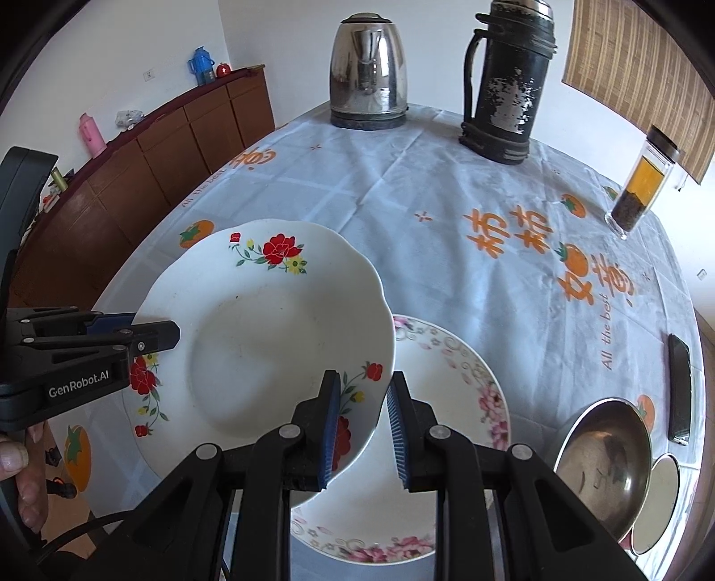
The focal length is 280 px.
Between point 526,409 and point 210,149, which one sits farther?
point 210,149

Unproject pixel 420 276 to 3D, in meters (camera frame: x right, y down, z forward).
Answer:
(0.058, -0.031, 0.263)

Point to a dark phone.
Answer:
[679,389]

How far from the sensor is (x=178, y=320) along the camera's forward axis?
6.23 inches

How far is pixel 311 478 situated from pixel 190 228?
378 millimetres

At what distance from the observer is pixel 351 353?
136 millimetres

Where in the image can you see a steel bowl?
(603, 456)

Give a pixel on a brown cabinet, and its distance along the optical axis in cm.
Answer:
[170, 147], 127.3 cm

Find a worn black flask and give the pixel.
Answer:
[509, 85]

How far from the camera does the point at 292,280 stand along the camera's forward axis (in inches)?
6.57

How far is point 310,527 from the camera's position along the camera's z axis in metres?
0.135

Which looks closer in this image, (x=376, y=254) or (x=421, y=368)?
(x=421, y=368)

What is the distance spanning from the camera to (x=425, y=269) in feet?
0.875

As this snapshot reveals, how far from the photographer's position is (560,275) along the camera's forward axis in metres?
0.261

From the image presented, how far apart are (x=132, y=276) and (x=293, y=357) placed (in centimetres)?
31.6

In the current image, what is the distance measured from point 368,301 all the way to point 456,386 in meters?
0.104

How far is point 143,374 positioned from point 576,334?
1.245 feet

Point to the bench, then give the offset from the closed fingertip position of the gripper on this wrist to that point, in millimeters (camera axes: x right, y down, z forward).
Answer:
(447,214), offset (104, -150, 180)

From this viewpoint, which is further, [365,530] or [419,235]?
[419,235]

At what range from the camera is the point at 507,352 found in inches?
8.62

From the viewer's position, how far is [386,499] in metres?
0.160

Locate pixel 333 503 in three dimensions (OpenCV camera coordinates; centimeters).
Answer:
(-1.9, 13.8, 15.9)

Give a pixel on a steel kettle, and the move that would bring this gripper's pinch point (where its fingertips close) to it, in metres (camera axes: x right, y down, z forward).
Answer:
(368,76), offset (0.014, -0.458, 0.238)
